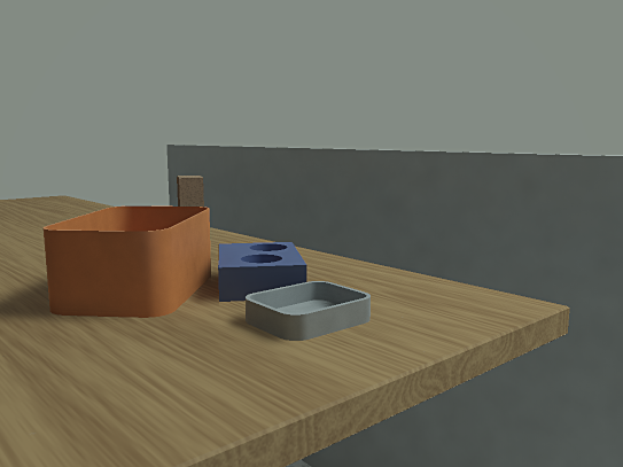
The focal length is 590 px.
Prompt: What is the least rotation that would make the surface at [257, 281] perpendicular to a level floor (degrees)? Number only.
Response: 0

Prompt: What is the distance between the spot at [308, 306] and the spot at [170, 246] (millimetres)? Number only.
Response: 144

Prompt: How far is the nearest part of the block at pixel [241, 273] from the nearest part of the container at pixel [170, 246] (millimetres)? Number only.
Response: 10

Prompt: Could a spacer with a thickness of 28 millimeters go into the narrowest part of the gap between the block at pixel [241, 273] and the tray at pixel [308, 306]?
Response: nope

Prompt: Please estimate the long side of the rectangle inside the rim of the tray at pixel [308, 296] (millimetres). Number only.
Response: 92

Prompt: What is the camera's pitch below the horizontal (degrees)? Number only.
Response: 10

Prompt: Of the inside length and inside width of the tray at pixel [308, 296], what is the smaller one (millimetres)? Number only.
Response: 73

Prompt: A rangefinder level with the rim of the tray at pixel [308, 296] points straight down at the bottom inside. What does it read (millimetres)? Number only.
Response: 19

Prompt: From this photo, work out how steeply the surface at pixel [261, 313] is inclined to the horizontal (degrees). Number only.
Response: 90

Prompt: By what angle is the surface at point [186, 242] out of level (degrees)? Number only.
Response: 90

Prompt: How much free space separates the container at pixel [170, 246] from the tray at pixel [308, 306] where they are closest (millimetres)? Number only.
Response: 77

